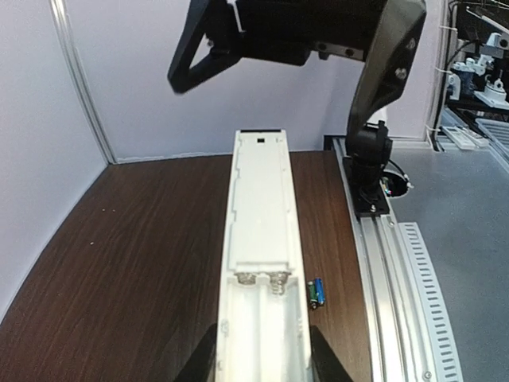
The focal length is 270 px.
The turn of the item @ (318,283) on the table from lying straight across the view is 89°.
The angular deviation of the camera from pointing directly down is 52°.
